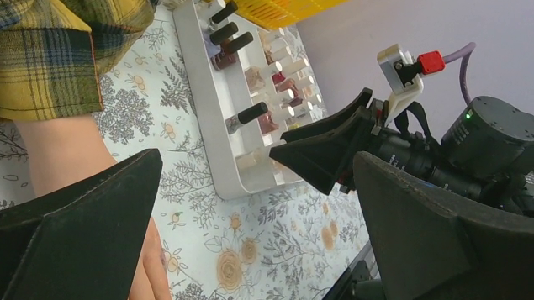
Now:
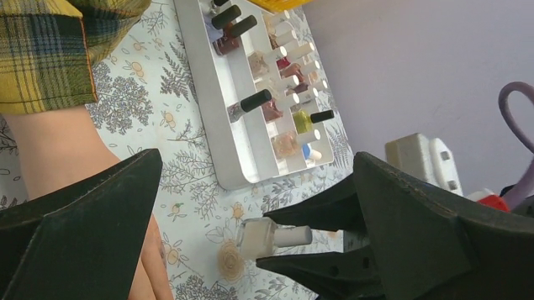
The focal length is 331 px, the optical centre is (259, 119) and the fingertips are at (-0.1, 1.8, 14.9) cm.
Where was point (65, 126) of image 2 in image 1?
[73, 133]
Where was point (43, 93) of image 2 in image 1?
[54, 101]
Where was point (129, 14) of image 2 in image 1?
[134, 29]
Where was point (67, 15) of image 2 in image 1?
[78, 29]
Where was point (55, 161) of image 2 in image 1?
[62, 167]
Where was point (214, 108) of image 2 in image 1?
[212, 121]
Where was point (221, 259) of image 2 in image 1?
[219, 268]
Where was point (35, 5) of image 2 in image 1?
[50, 20]
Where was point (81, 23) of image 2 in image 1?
[90, 36]
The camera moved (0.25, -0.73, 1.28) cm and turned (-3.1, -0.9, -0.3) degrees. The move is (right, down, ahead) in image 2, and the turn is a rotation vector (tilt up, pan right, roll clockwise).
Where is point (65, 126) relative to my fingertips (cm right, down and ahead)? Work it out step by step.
In image 1: (73, 133)
Lens distortion: small
With the camera's turn undone = (73, 133) rotated by (3.1, 0.9, 0.3) degrees = (80, 114)
Shift in x = 80 - 65 = 15 px
Pixels from centre = 80 - 259 = -179 px
Depth = (focal length · move right - pixels from centre · move ahead) / shift = (331 · 0.25 - (-179) · 1.28) / 15 = (82.75 - (-229.12)) / 15 = 311.87 / 15 = 20.8 cm
Right of the camera = (x - centre x) · depth / focal length = (65 - 259) · 20.8 / 331 = -12.2 cm
Down from the camera = (y - centre y) · depth / focal length = (126 - 119) · 20.8 / 331 = 0.4 cm
From the fingertips = (right, down, depth) - fingertips = (-12.2, 0.4, 20.8) - (-0.1, 1.8, 14.9) = (-12.1, -1.4, 5.9) cm
If I closed now, would that point be between the fingertips? no
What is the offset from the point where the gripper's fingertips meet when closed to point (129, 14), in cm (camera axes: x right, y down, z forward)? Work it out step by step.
In image 1: (134, 29)
Lens distortion: small
With the camera's turn undone = (134, 29) rotated by (3.1, 0.9, 0.3) degrees = (138, 9)
Shift in x = 138 - 129 = 9 px, too small to triangulate
Depth by eye ≈ 26.1 cm
Right of the camera = (x - centre x) · depth / focal length = (129 - 259) · 26.1 / 331 = -10.3 cm
Down from the camera = (y - centre y) · depth / focal length = (14 - 119) · 26.1 / 331 = -8.3 cm
From the fingertips = (right, down, depth) - fingertips = (-10.3, -8.3, 26.1) - (-0.1, 1.8, 14.9) = (-10.2, -10.1, 11.2) cm
If I closed now, would that point be between the fingertips? no
